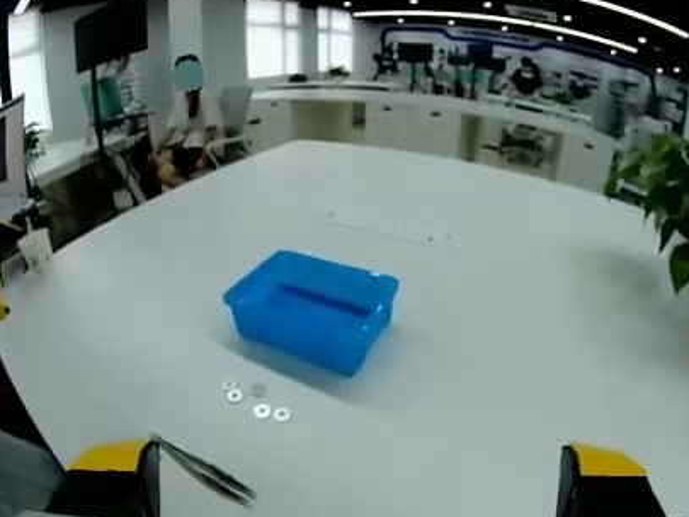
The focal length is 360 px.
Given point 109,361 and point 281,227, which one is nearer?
point 109,361

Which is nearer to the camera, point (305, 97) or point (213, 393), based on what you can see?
point (213, 393)

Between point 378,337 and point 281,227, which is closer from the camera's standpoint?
point 378,337

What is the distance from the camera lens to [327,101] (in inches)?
116.72

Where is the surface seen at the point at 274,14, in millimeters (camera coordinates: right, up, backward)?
(-1198, 4126, -4970)

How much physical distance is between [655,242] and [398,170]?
701 millimetres

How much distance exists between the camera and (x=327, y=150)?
3.769 ft

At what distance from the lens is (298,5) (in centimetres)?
529.4

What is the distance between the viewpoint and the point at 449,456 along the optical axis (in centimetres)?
26.4

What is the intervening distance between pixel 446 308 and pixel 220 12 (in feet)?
14.24

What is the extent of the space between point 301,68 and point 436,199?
242.34 inches

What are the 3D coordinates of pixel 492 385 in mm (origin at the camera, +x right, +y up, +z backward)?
(151, -129, -329)

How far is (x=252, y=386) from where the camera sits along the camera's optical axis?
0.34 meters

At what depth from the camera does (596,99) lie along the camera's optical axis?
2418mm

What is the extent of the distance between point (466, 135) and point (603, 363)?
273.9 cm

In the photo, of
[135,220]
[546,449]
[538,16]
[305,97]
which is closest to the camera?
[546,449]

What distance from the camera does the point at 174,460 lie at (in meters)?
0.26

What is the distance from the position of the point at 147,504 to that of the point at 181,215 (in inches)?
28.56

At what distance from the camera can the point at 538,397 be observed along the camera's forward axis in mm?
310

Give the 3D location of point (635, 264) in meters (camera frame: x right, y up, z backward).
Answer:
(0.564, -0.004, -0.531)

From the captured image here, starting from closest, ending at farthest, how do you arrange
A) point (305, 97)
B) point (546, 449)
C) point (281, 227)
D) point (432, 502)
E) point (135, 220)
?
point (432, 502) < point (546, 449) < point (281, 227) < point (135, 220) < point (305, 97)

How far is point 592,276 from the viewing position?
498 millimetres

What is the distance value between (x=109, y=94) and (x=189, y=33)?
8.453 ft
